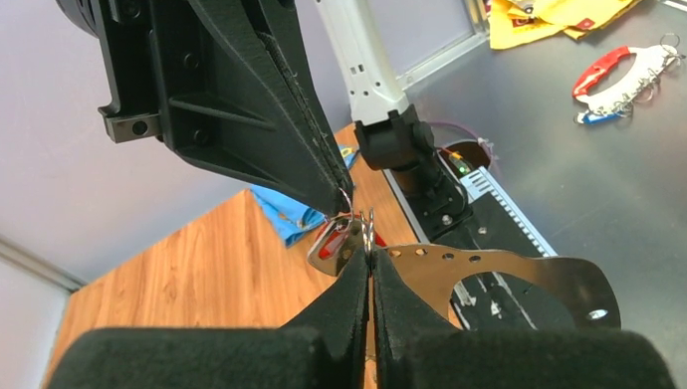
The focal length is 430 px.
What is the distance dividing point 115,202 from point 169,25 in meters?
0.836

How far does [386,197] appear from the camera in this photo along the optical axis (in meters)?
0.658

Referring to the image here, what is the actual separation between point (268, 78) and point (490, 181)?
19.28 inches

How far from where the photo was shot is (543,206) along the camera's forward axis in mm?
512

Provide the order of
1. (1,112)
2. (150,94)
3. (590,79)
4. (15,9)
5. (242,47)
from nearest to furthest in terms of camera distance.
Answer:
(242,47) → (150,94) → (590,79) → (15,9) → (1,112)

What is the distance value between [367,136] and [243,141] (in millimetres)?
375

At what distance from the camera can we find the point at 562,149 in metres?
0.552

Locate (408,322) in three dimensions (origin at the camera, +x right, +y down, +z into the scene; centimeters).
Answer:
(1.3, 2.5, 8.3)

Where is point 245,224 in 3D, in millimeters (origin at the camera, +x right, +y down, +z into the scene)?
(-175, 54, 791)

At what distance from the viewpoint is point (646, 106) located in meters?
0.527

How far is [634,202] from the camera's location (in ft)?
1.495

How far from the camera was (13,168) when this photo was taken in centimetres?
80.2

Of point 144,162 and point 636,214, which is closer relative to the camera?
point 636,214

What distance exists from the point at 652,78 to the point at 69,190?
99.5 centimetres

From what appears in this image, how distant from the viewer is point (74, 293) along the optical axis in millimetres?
935

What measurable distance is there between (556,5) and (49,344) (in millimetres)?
1136

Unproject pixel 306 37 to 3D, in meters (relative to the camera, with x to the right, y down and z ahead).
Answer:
(-0.065, -0.279, 0.774)

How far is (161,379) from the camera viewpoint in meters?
0.033

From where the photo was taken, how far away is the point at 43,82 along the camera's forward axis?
2.384ft

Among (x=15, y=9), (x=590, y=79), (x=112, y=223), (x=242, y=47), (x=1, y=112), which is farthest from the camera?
(x=112, y=223)

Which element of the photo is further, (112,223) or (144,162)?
(112,223)

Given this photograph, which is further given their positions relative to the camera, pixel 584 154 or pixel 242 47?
pixel 584 154

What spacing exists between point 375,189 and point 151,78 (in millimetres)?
524
